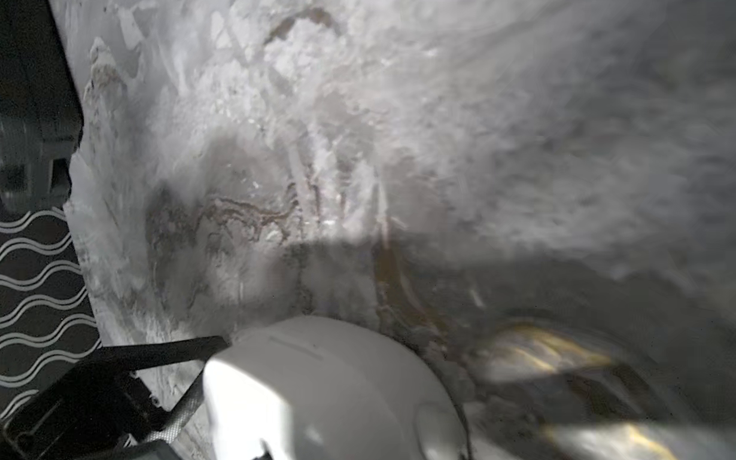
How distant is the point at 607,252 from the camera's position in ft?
0.248

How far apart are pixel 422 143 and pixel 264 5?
77 mm

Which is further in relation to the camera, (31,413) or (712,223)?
(31,413)

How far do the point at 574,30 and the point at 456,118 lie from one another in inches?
1.07

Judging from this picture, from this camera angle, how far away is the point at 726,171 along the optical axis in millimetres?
62

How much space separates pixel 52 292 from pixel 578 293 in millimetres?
747

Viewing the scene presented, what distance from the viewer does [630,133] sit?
7.0 centimetres

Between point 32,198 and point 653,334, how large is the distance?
572 mm

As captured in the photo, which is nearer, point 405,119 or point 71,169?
point 405,119

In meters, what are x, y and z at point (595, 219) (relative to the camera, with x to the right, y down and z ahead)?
(0.043, -0.002, 0.076)

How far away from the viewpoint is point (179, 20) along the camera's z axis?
0.184 m

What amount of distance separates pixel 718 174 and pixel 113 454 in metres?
0.174

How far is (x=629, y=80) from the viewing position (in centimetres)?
6.9

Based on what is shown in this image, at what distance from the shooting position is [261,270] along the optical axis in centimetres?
17.3

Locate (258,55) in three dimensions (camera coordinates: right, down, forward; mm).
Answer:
(-38, -57, 145)

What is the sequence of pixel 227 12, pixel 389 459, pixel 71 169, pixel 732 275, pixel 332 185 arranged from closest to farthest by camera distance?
1. pixel 732 275
2. pixel 389 459
3. pixel 332 185
4. pixel 227 12
5. pixel 71 169

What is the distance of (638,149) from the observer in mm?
70

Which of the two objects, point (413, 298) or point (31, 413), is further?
point (31, 413)

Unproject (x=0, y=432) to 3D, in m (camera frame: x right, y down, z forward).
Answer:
(-0.144, 0.074, 0.151)

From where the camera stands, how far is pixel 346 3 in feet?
0.366

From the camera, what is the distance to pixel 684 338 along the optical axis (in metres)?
0.069

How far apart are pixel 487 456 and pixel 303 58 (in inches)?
4.72

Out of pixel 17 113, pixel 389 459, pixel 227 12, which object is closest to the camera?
pixel 389 459
